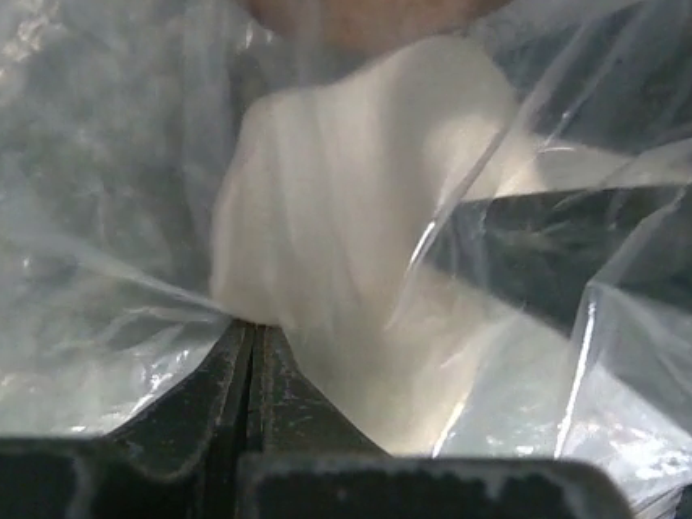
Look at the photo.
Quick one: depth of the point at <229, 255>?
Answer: About 5.3 inches.
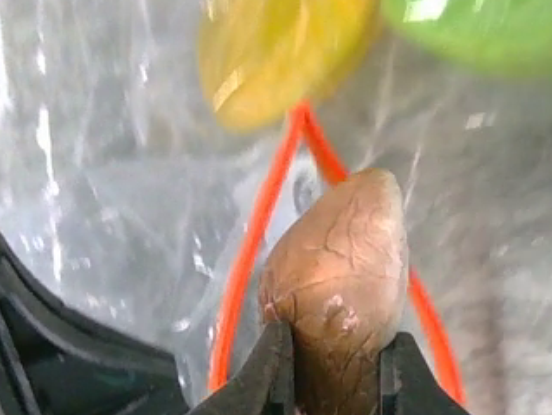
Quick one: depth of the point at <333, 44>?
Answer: About 9.1 inches.
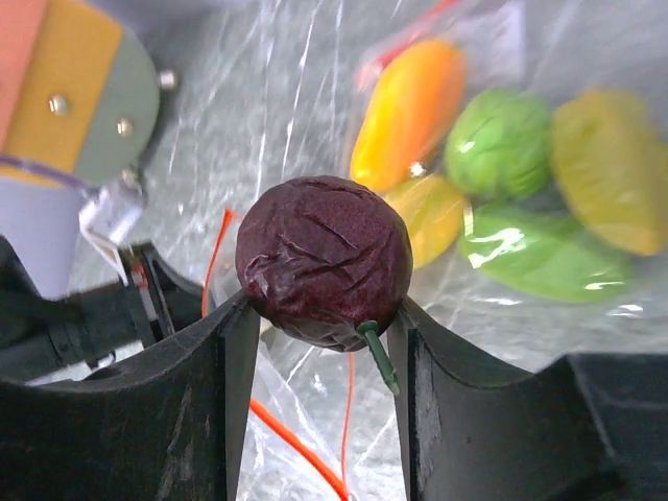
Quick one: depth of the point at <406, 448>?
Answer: About 4.1 inches.
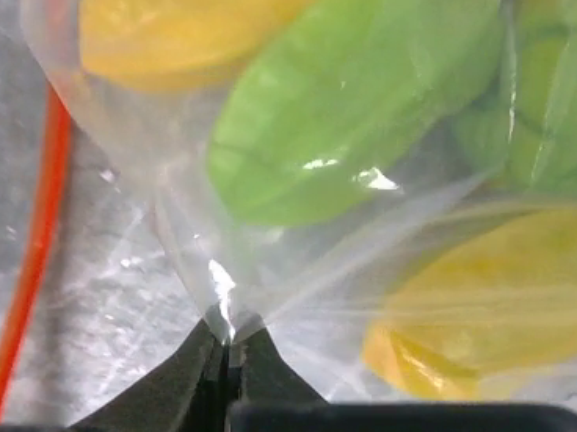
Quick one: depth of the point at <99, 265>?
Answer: About 9.7 inches.
